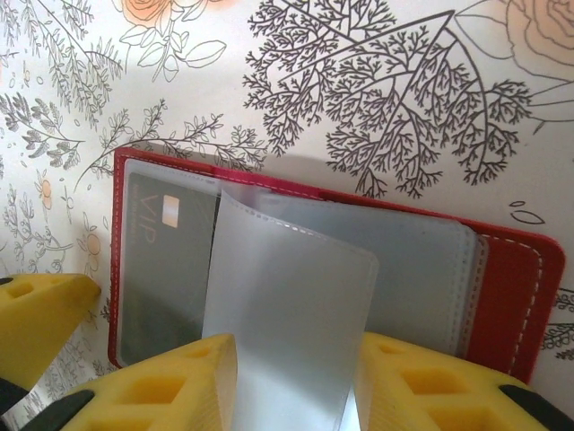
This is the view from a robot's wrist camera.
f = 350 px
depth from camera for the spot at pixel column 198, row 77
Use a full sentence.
In this image, the depth of the spot at pixel column 198, row 77 is roughly 12.7 centimeters.
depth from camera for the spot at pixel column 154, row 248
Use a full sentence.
In this image, the depth of the spot at pixel column 154, row 248 is roughly 13.8 centimeters.
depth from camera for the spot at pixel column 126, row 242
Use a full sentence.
In this image, the depth of the spot at pixel column 126, row 242 is roughly 15.0 centimeters.
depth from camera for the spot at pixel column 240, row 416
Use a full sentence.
In this image, the depth of the spot at pixel column 240, row 416 is roughly 11.2 centimeters.
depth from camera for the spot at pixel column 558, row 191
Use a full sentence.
In this image, the depth of the spot at pixel column 558, row 191 is roughly 7.2 centimeters.
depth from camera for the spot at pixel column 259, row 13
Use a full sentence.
In this image, the depth of the spot at pixel column 259, row 13 is roughly 11.0 centimeters.
